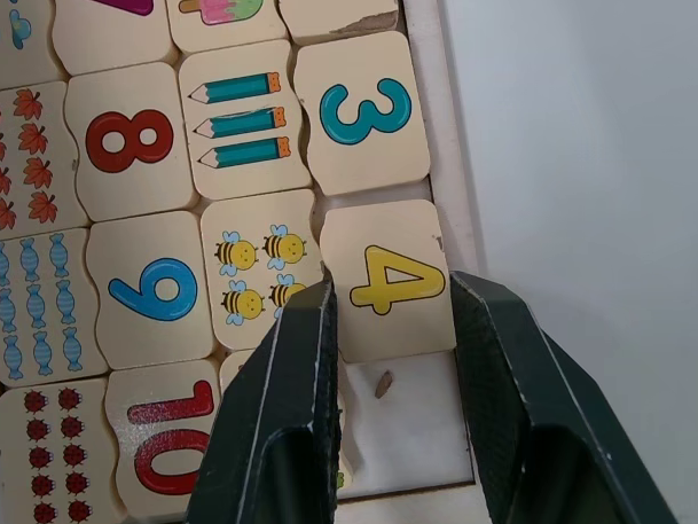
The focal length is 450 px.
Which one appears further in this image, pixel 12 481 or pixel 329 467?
pixel 12 481

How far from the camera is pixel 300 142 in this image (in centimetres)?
11.0

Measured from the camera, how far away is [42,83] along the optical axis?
0.109 meters

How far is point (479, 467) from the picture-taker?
0.280ft

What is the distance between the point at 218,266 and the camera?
0.108 metres

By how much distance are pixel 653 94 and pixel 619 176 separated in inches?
0.88

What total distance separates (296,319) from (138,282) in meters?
0.050

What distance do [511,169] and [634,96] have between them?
36 mm

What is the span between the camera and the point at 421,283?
100 millimetres

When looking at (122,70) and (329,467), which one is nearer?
(329,467)

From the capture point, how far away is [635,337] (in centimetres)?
11.3

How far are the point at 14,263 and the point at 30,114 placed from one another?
0.121 feet

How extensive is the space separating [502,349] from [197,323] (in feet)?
0.235

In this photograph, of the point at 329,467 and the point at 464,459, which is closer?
the point at 329,467

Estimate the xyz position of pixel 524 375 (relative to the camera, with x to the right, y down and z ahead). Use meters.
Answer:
(0.026, 0.017, 0.065)

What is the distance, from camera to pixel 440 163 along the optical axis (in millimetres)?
109

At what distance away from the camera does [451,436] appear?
11.2 centimetres

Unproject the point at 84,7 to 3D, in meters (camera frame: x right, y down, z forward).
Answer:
(-0.065, -0.062, 0.109)

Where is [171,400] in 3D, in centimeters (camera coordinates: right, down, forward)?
(-4.3, 3.4, 10.8)

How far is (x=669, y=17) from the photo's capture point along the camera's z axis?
0.113 metres

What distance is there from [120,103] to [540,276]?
0.367 ft
